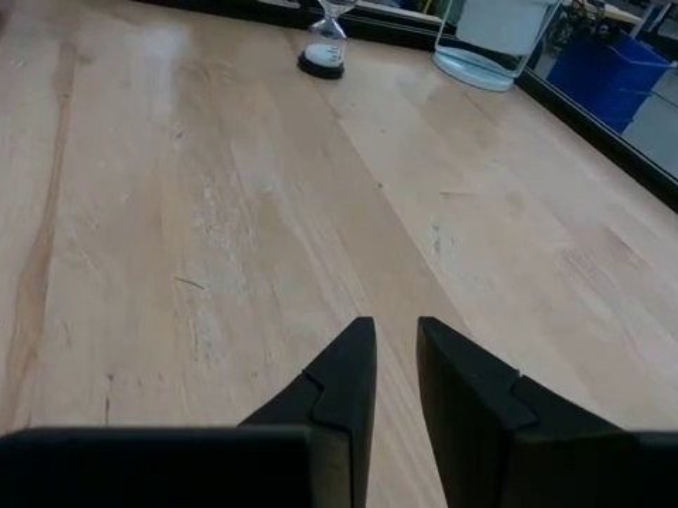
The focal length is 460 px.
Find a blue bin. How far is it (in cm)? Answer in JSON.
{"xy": [608, 75], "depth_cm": 270.1}
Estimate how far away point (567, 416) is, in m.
0.06
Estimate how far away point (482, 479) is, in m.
0.07
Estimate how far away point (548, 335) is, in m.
0.25
